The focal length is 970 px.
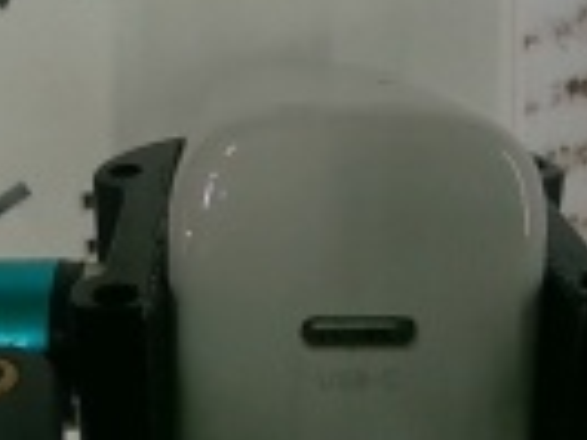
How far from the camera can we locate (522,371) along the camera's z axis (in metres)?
0.084

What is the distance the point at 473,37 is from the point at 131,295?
6.7 centimetres

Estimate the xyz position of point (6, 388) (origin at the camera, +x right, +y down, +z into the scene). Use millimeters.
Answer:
(-21, 12, 70)

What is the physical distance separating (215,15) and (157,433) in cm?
6.1

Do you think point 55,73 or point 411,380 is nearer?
point 411,380

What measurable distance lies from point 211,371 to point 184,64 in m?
0.054

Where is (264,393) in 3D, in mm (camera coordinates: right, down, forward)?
(-3, 14, 82)

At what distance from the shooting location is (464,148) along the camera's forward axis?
0.079m

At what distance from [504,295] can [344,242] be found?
0.56 inches

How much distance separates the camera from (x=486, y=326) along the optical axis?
0.082 metres

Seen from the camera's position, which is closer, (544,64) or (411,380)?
(411,380)

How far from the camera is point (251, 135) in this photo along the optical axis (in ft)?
0.256

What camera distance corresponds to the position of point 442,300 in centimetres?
8.1

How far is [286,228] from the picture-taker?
0.079m

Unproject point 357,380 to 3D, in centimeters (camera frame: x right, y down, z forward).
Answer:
(0.5, 1.3, 8.2)

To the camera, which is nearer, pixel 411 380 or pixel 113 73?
pixel 411 380

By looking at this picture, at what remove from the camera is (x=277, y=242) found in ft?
0.260

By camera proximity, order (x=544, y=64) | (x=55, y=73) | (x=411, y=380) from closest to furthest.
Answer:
1. (x=411, y=380)
2. (x=55, y=73)
3. (x=544, y=64)

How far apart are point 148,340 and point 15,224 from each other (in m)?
0.058

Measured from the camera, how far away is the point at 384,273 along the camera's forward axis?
0.263 ft

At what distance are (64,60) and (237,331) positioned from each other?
58 millimetres

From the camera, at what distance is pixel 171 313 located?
82 mm

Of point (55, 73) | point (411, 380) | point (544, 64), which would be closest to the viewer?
point (411, 380)
